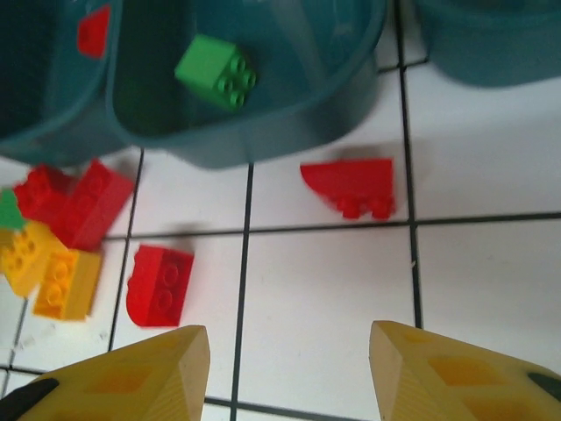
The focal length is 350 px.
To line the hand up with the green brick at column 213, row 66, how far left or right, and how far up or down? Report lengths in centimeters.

Left: 4.6 cm, then up: 5.8 cm.

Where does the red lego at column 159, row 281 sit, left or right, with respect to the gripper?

Left.

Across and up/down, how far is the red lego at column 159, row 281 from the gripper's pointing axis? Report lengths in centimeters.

Left: 7.4 cm, then down: 5.4 cm.

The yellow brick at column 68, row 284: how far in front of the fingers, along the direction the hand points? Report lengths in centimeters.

Roughly 12.1 cm.

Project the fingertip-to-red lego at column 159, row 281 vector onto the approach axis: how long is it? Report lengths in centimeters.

Roughly 9.7 cm.

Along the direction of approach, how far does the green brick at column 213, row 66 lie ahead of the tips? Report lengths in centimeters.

Roughly 17.7 cm.

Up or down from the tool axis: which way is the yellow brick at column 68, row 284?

Down.

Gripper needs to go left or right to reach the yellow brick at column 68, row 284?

Left.

